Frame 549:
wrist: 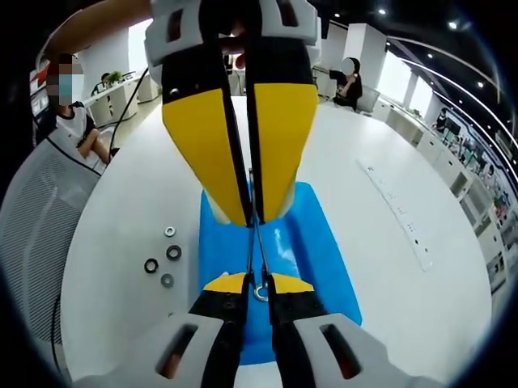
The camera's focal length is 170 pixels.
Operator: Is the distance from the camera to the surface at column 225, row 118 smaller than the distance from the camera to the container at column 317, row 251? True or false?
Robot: True.
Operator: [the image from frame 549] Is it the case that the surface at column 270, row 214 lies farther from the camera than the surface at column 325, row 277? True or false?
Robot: False.
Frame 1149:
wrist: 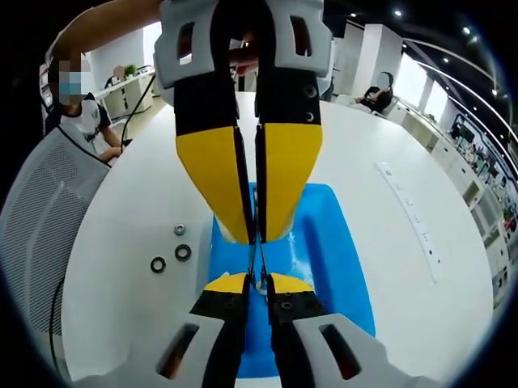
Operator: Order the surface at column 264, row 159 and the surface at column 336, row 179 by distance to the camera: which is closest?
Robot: surface at column 264, row 159
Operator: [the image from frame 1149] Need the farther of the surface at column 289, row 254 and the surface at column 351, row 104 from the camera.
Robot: surface at column 351, row 104
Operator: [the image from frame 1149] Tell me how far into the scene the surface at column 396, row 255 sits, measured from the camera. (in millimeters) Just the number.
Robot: 178
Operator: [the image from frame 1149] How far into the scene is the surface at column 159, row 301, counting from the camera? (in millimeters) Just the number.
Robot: 125
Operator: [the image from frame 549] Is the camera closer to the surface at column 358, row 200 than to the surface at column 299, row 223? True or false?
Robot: False.
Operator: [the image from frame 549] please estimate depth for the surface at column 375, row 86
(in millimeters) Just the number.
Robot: 2713
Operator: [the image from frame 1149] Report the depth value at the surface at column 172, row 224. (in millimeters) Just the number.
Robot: 187
